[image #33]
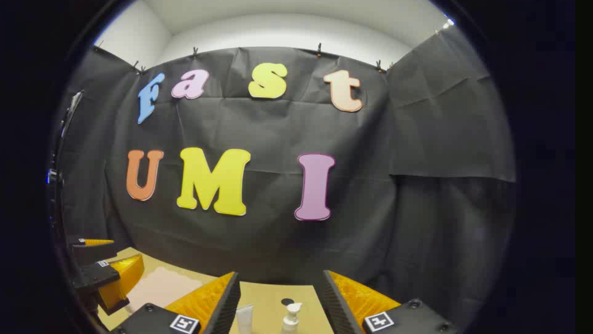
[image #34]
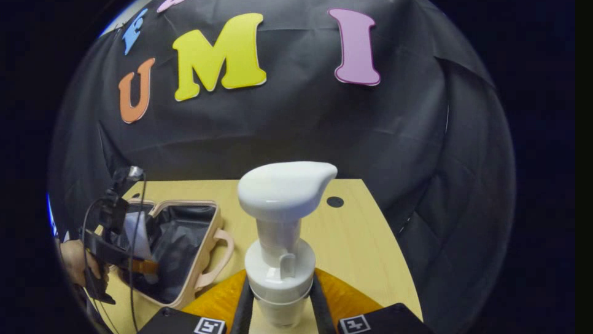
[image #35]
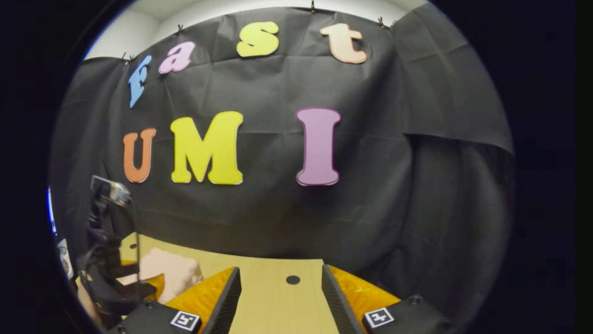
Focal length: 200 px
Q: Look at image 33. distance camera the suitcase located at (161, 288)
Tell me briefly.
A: Somewhere near 0.574 metres.
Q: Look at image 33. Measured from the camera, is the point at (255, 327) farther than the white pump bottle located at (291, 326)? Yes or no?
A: Yes
